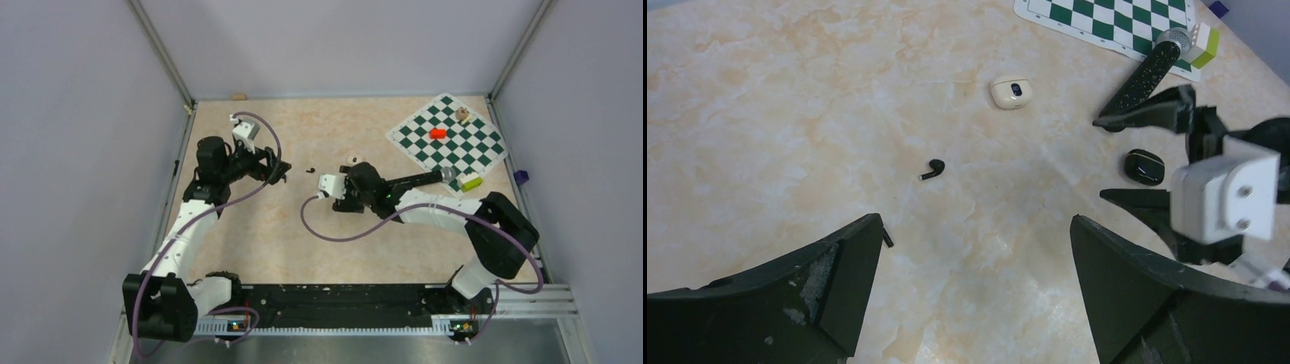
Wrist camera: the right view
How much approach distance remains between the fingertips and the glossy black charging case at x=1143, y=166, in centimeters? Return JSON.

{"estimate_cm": 20.6}

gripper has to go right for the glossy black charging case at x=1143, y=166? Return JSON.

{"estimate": true}

